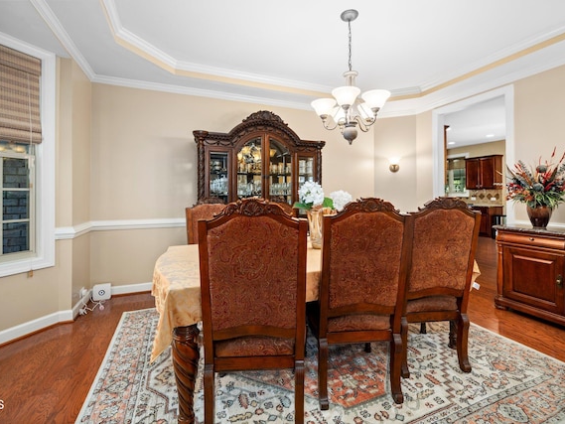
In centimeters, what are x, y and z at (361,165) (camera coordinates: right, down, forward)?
(128, -75, 460)

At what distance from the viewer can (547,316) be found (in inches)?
97.8

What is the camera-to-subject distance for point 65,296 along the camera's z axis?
2684mm

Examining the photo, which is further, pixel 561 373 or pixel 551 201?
pixel 551 201

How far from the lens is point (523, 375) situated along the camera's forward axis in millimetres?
1776

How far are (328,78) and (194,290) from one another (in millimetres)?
3414

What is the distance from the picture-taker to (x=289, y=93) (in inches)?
154

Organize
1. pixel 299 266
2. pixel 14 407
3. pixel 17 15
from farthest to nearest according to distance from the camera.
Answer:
pixel 17 15, pixel 14 407, pixel 299 266

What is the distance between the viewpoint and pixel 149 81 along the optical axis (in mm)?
3463

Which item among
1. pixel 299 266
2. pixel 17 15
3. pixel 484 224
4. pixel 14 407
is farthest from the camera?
pixel 484 224

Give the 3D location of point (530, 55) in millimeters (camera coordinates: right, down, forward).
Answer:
(2474, -1563, 2818)

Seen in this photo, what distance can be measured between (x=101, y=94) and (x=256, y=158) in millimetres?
1865

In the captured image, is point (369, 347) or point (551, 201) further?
point (551, 201)

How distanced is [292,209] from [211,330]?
2.36 metres

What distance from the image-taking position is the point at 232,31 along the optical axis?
8.94 feet

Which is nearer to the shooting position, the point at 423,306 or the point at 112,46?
the point at 423,306

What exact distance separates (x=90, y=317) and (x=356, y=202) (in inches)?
111

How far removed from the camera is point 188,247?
2305 millimetres

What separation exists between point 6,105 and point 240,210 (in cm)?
240

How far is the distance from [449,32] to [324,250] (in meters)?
2.69

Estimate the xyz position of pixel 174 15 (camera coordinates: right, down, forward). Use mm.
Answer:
(-920, -1676, 2483)

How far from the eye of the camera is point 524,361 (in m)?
1.93

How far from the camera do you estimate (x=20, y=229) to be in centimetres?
251
